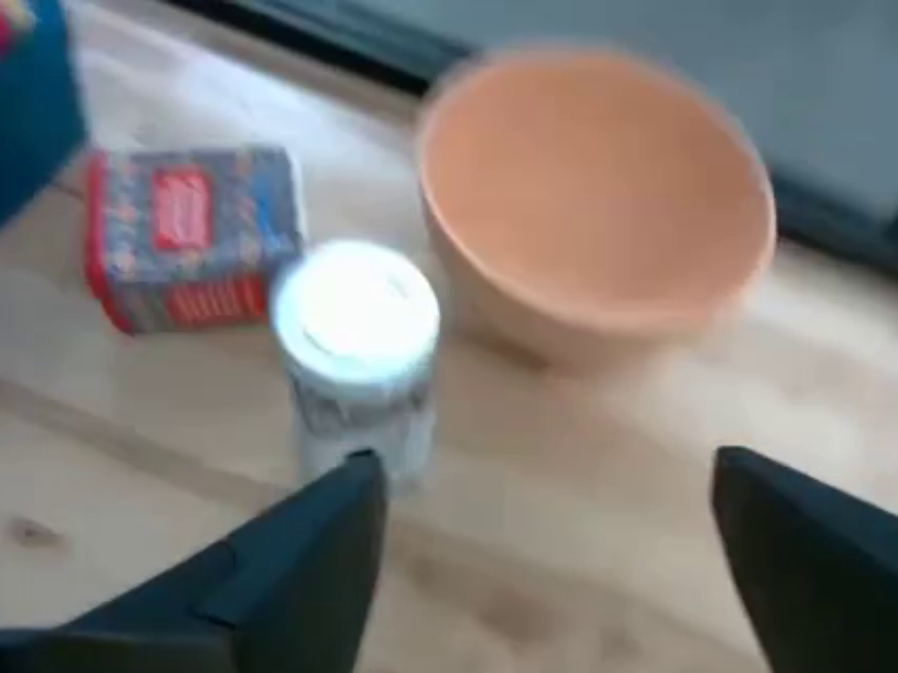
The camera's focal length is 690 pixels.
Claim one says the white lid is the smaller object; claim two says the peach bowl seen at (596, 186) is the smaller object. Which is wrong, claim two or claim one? claim two
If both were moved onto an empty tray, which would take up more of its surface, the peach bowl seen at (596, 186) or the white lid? the peach bowl
